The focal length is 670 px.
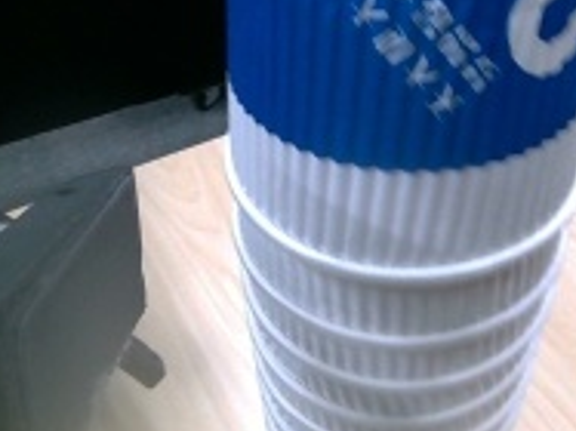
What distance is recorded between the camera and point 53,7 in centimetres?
109.8

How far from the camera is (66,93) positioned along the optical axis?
1.213 metres

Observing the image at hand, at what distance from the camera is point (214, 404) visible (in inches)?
17.11

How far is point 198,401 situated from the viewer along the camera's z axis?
0.438 meters

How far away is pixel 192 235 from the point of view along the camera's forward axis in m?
0.543

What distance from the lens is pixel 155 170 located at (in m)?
0.603
